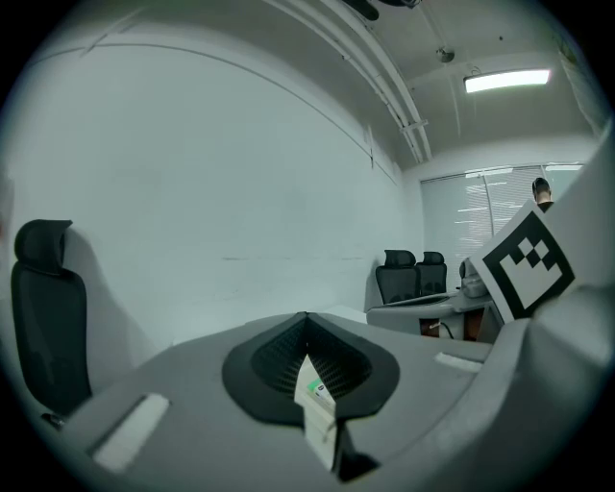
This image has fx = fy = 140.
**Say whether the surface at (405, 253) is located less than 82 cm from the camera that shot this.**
nope

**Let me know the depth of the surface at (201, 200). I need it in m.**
0.459 m

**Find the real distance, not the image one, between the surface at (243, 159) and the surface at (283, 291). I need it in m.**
0.639 m

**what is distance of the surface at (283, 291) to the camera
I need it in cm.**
68.5 cm

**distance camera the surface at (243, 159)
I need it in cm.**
55.7 cm

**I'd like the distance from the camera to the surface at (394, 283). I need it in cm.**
118.1 cm

